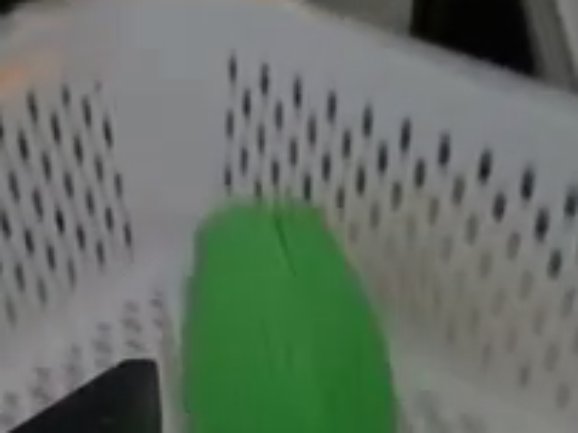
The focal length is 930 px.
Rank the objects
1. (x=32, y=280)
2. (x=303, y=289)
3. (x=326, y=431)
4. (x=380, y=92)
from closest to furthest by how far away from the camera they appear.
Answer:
1. (x=326, y=431)
2. (x=303, y=289)
3. (x=380, y=92)
4. (x=32, y=280)

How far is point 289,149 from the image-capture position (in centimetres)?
26.2

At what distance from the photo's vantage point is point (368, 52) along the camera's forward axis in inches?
9.09

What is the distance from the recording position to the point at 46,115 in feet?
0.821

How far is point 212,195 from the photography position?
0.929 ft

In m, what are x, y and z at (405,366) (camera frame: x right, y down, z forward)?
(0.033, 0.042, 0.255)

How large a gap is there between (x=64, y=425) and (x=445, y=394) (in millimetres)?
174

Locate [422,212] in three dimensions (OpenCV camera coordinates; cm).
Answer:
(3.5, -0.1, 23.9)

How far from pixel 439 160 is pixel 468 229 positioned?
0.019 meters

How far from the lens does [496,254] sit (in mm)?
229

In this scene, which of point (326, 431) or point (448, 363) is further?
point (448, 363)

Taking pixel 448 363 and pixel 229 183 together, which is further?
pixel 229 183

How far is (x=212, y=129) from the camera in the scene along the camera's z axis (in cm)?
27.4

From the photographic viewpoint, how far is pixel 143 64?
10.58 inches

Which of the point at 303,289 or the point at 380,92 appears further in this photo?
the point at 380,92

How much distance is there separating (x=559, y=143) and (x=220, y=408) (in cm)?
9.5

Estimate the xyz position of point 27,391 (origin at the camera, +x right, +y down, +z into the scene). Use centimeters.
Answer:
(-6.9, 4.6, 24.2)

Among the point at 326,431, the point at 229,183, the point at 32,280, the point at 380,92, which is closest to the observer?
the point at 326,431

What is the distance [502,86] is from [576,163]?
2.4 centimetres

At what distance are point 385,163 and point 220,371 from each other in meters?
0.077

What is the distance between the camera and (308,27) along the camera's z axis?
0.240 metres

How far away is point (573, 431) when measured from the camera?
232mm

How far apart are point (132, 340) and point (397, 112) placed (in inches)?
3.84
